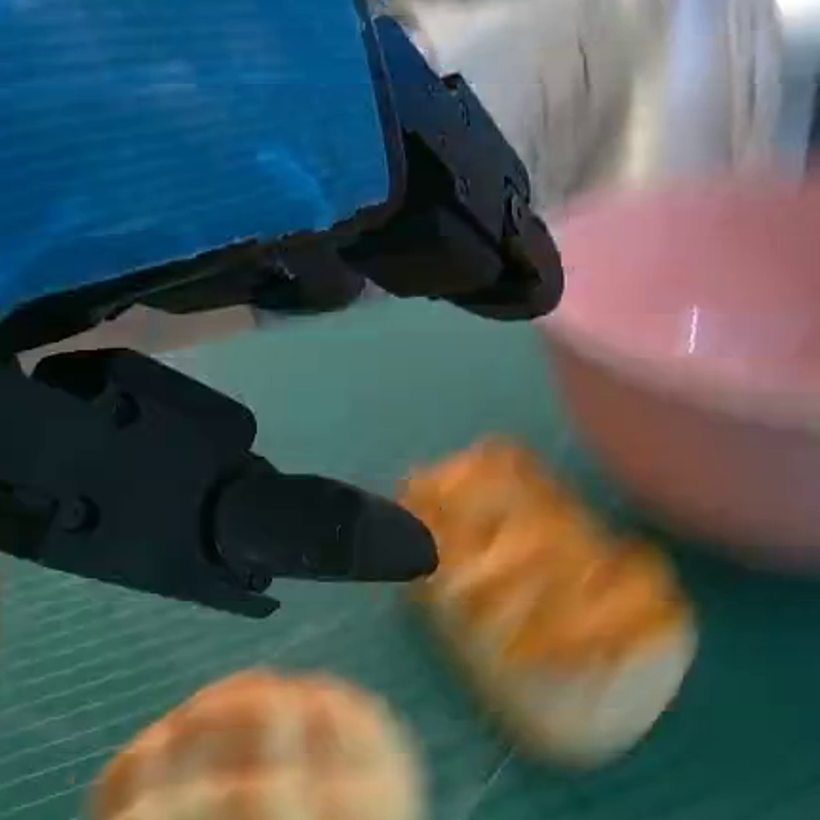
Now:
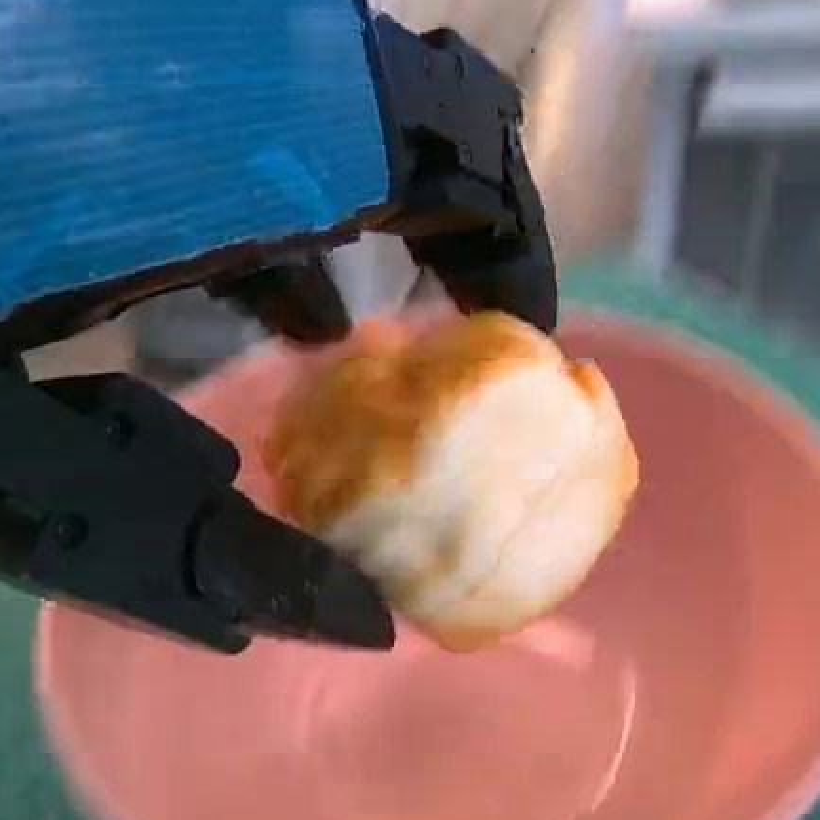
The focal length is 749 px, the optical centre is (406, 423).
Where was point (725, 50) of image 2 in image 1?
out of view
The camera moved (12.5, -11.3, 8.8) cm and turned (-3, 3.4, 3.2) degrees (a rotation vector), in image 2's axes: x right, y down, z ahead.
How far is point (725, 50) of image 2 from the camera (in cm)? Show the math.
Same point in image 1: out of view, so can't triangulate
Estimated depth ≈ 84.1 cm
